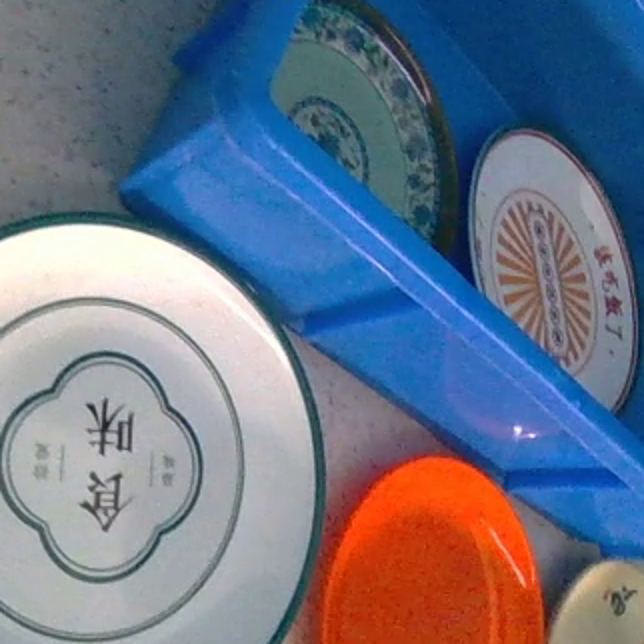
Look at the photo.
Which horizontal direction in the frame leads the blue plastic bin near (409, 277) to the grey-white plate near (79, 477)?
left
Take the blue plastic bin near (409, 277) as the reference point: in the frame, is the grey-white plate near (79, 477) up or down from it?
down
